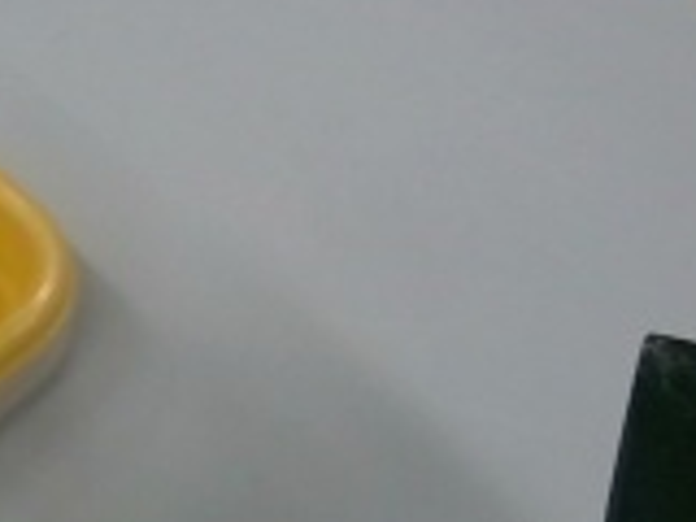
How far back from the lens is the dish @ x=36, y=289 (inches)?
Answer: 7.3 inches
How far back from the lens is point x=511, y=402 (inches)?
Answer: 9.7 inches
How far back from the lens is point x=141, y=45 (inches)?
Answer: 10.7 inches
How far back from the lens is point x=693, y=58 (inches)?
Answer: 13.0 inches
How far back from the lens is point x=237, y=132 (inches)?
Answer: 10.5 inches
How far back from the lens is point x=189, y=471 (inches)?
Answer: 8.3 inches
